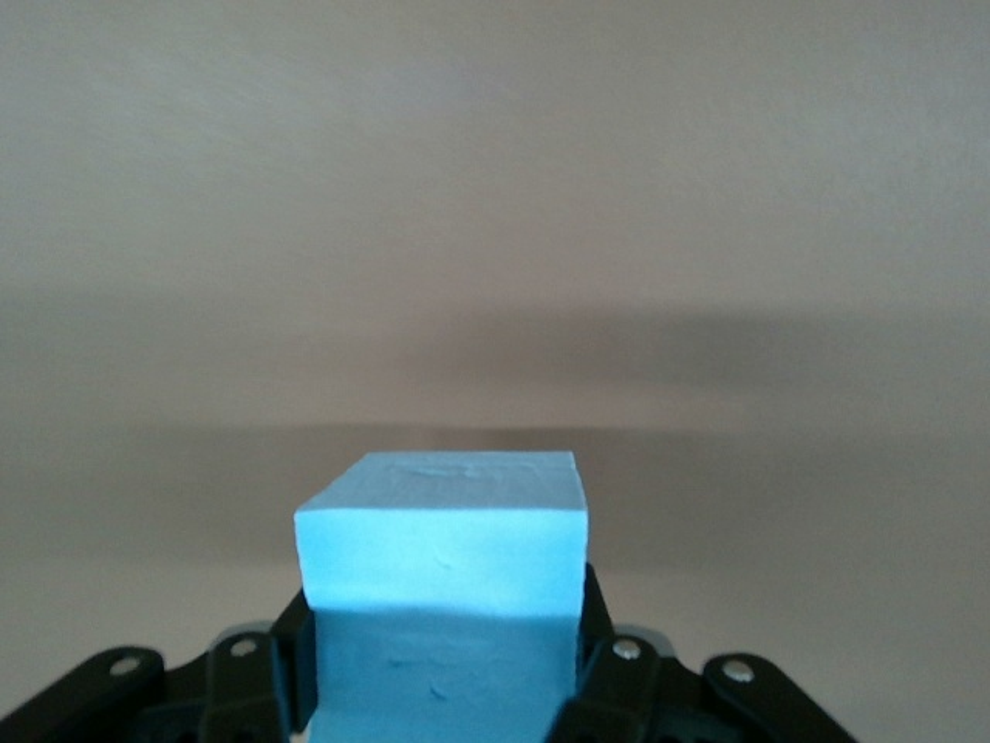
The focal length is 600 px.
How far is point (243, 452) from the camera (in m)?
0.239
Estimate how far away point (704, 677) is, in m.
0.108
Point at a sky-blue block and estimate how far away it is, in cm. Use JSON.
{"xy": [441, 558], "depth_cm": 11.8}
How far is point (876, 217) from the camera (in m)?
0.223
